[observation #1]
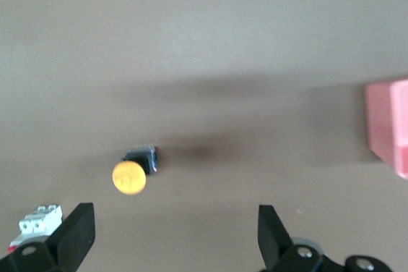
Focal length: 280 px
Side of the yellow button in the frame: left.
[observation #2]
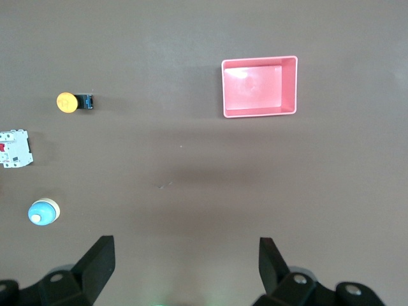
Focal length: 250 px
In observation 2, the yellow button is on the left.
